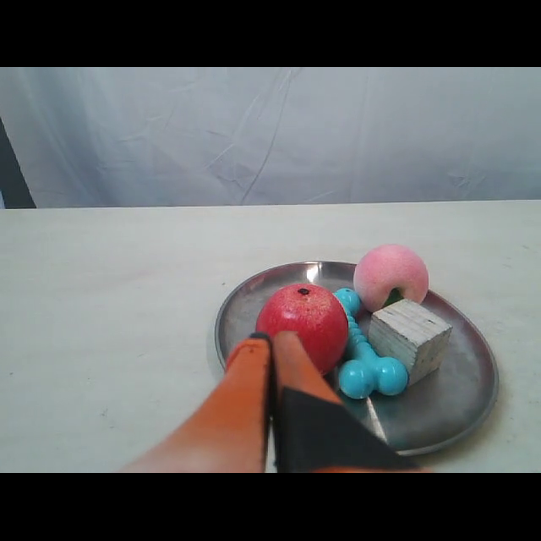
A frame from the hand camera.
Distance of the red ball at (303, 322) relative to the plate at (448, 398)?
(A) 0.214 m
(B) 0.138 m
(B)
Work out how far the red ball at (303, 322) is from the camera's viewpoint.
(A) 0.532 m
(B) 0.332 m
(B)
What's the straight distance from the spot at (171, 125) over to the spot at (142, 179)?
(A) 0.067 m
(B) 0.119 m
(B)
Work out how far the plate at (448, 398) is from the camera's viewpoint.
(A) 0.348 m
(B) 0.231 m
(A)
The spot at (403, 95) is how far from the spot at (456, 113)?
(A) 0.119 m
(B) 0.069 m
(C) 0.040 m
(A)
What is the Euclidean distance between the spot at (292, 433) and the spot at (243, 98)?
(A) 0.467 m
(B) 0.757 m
(B)
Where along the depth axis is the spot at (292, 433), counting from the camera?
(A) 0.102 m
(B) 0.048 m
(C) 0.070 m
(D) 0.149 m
(C)
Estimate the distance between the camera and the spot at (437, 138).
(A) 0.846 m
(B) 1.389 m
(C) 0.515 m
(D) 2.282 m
(A)
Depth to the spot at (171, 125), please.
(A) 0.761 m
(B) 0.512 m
(A)
